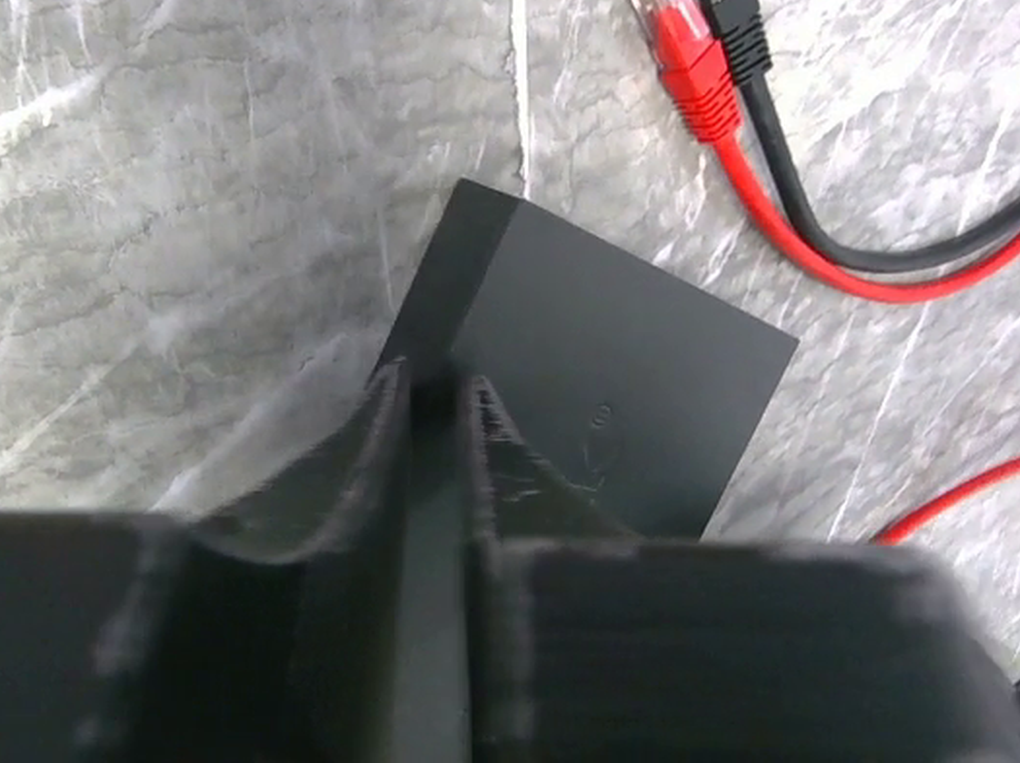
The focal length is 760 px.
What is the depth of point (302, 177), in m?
0.148
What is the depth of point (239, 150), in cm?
14.1
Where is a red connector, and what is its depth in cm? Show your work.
Location: (690, 59)
Edges: (658, 74), (719, 44)
Size in pixels = sqrt((719 - 658)^2 + (74 - 44)^2) = 68 px
True size: about 1.5 cm
Depth = focal length * true size / size in pixels = 760 * 1.5 / 68 = 16.8 cm
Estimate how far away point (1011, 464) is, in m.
0.338
